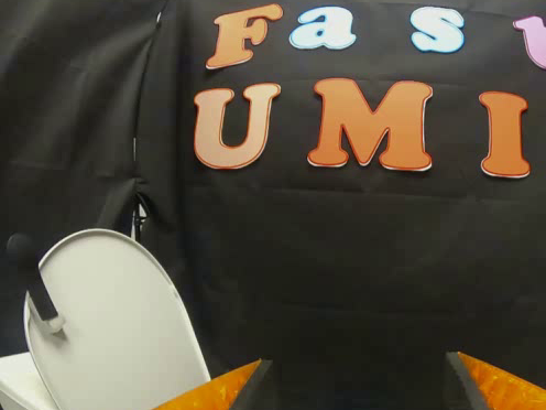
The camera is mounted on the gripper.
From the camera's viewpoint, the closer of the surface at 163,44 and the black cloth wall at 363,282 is the black cloth wall at 363,282.
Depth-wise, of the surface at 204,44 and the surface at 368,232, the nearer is the surface at 368,232.
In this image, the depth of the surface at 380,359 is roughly 109.0 cm.
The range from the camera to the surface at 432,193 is 101.2 cm.
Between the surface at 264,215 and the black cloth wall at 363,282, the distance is 41.2 cm.
